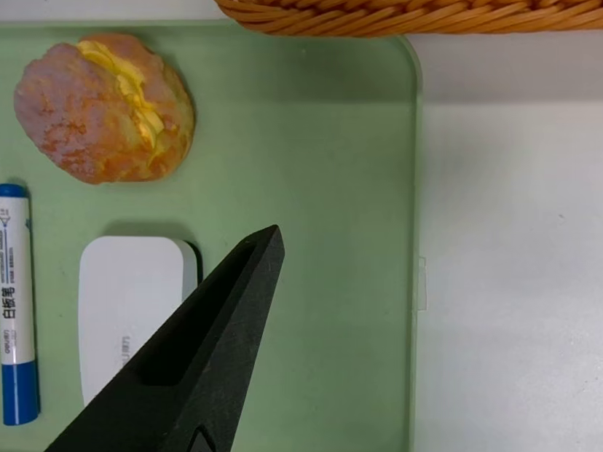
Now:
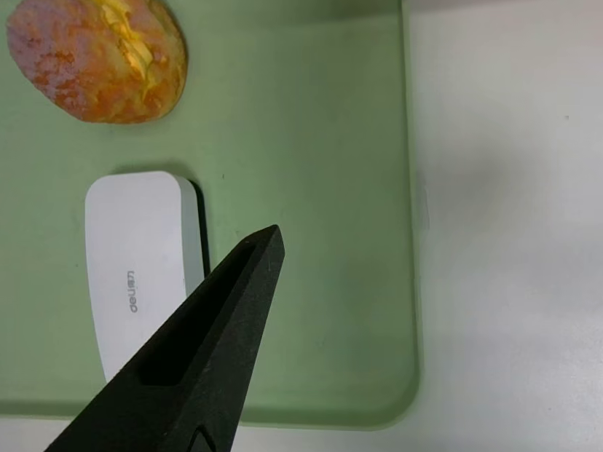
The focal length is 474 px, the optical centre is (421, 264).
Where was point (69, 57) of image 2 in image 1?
[81, 128]
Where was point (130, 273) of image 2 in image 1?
[126, 338]
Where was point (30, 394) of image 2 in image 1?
out of view
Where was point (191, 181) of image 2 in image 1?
[191, 244]
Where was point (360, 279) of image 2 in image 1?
[356, 352]
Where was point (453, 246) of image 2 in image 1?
[447, 326]
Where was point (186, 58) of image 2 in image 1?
[194, 123]
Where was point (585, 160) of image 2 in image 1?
[575, 257]
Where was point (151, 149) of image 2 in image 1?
[149, 207]
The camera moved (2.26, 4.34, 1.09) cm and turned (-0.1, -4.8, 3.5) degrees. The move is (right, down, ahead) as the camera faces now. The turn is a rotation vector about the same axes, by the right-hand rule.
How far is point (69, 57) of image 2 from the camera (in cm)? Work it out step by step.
In image 1: (81, 128)
Lens distortion: small
With the camera's turn undone = (81, 128) rotated by (0.1, 4.8, -3.5) degrees = (131, 153)
Shift in y = 153 - 57 = 96 px
Pixels from centre = 153 - 264 = -111 px
Depth = (focal length × move down - pixels from centre × move ahead) / shift = (474 × 4.34 - (-111) × 1.09) / 96 = (2057.16 - (-120.99)) / 96 = 2178.15 / 96 = 22.7 cm
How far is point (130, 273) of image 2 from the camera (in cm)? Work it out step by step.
In image 1: (126, 338)
Lens distortion: small
With the camera's turn undone = (126, 338) rotated by (0.1, 4.8, -3.5) degrees = (183, 350)
Shift in y = 350 - 273 = 77 px
Pixels from centre = 350 - 264 = 86 px
Depth = (focal length × move down - pixels from centre × move ahead) / shift = (474 × 4.34 - 86 × 1.09) / 77 = (2057.16 - 93.74) / 77 = 1963.42 / 77 = 25.5 cm
